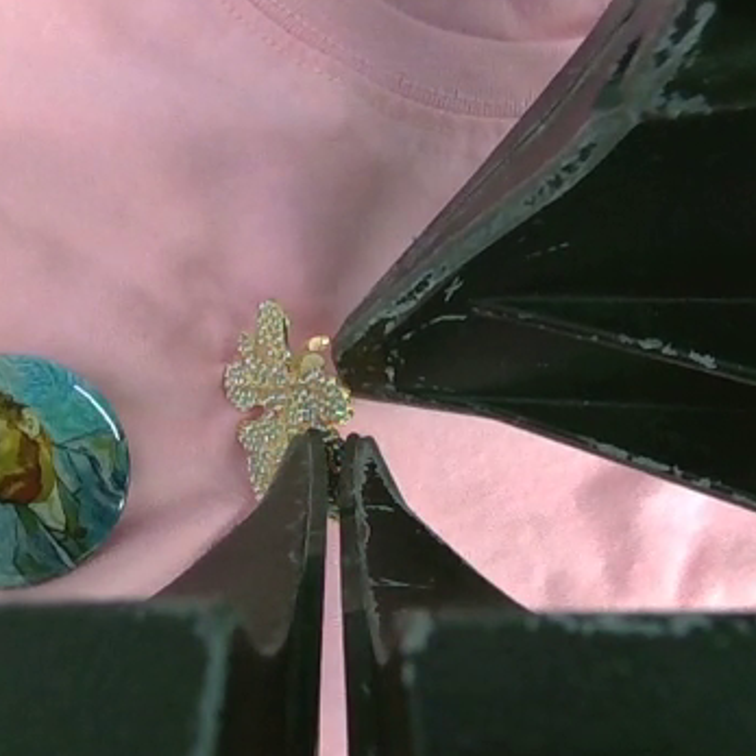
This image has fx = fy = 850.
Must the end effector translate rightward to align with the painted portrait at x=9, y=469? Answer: no
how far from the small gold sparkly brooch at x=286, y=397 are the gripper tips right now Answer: 2.1 centimetres
